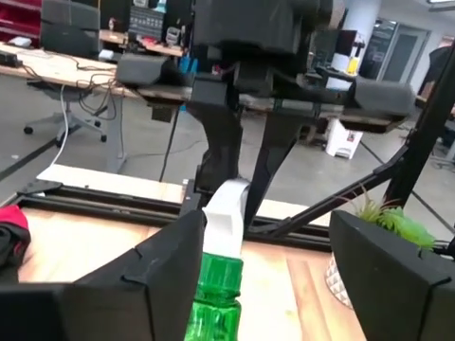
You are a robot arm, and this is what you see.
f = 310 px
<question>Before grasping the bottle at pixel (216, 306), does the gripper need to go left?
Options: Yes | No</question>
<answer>Yes</answer>
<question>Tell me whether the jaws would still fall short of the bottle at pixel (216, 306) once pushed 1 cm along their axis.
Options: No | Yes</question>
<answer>Yes</answer>
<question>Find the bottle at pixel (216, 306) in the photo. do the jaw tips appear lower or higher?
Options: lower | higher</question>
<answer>higher</answer>
